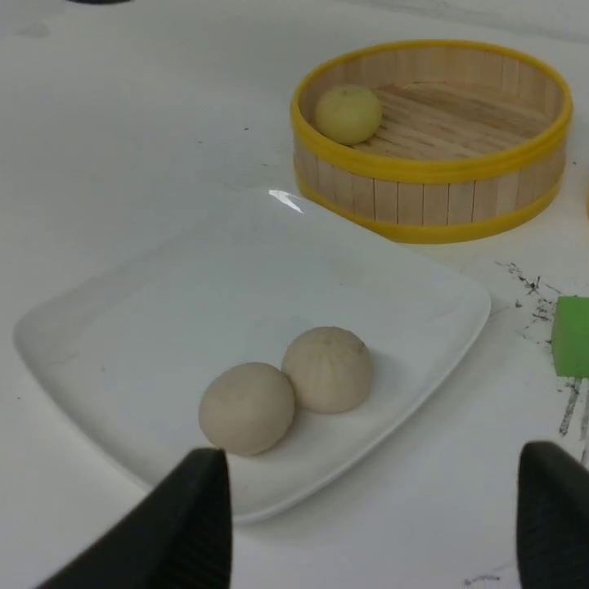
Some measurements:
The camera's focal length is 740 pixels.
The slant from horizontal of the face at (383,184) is 88°.
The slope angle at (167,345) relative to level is 0°.
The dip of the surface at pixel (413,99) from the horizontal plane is 5°.
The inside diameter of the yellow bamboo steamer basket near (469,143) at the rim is 21 cm.
